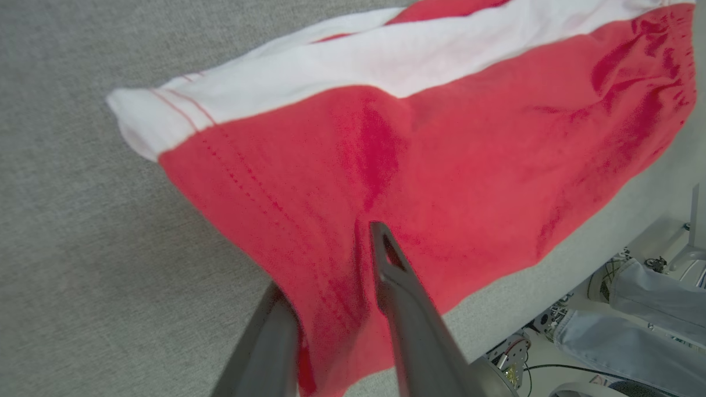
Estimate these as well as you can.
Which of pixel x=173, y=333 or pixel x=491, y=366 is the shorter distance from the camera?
pixel x=173, y=333

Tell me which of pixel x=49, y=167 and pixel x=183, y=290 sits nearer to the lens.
pixel x=49, y=167

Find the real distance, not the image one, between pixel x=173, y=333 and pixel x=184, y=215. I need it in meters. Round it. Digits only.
0.06

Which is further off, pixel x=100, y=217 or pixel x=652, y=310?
pixel x=652, y=310

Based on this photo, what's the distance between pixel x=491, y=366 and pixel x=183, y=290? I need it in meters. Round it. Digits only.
0.42

